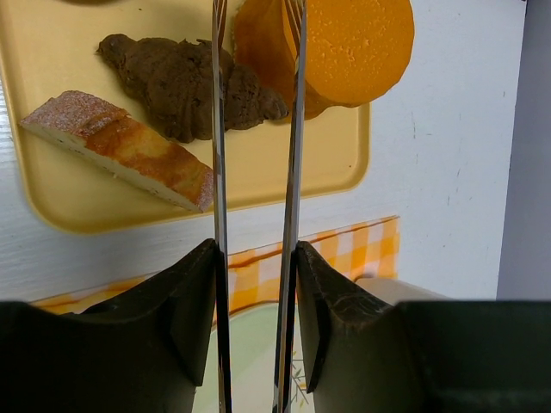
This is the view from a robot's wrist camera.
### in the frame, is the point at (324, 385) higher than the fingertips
No.

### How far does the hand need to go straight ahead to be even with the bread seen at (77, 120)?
4.7 centimeters.

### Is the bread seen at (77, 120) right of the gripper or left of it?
Left.

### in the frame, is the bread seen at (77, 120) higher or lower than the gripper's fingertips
Higher.

